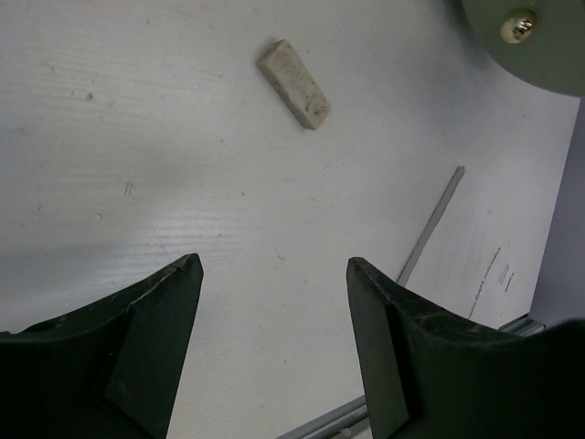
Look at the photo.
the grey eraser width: 2.3 cm.
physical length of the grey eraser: 5.5 cm.
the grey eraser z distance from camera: 20.5 cm.
